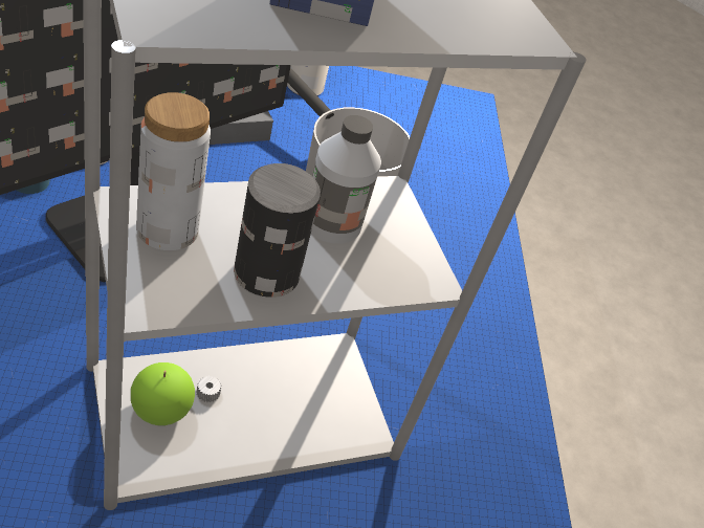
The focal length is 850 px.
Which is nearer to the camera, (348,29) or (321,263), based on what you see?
(348,29)

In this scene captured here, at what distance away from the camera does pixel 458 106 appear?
1.72m

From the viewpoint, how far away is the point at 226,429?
3.496 ft

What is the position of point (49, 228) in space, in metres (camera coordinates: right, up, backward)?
(-0.443, 0.051, -1.253)

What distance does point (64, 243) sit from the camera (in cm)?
123.3

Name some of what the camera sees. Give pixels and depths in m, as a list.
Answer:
- bottle (345,180): 0.845 m
- can (276,229): 0.763 m
- jar (172,170): 0.767 m
- gear (209,389): 1.082 m

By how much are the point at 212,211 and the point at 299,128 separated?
68.2 cm

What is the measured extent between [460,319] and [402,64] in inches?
13.62

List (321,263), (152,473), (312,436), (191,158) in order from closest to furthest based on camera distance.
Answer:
(191,158) → (321,263) → (152,473) → (312,436)

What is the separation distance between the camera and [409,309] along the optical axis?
2.863 feet

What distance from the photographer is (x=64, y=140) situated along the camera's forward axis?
3.564 ft

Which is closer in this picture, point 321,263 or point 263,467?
point 321,263

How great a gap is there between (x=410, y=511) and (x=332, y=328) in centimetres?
29.9

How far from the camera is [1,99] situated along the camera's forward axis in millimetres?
983

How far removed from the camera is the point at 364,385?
115.9 centimetres

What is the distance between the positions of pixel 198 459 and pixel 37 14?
21.38 inches

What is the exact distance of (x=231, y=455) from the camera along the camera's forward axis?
1.04m

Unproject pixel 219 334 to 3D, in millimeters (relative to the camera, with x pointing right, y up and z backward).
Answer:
(-184, -98, -1182)
